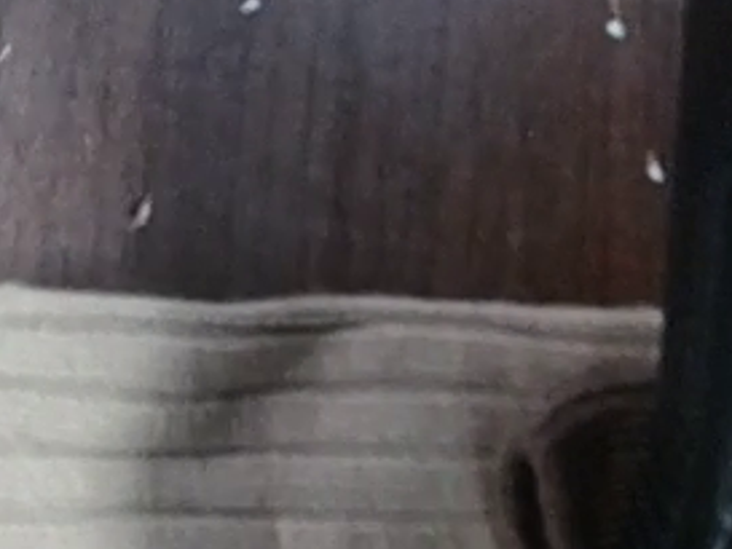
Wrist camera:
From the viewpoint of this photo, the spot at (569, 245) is 10.8 cm away.
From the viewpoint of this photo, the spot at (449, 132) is 10.7 cm away.
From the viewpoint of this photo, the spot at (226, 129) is 10.3 cm away.
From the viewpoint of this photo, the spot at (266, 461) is 9.7 cm away.
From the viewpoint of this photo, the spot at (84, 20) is 10.2 cm away.
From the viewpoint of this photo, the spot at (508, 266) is 10.6 cm away.
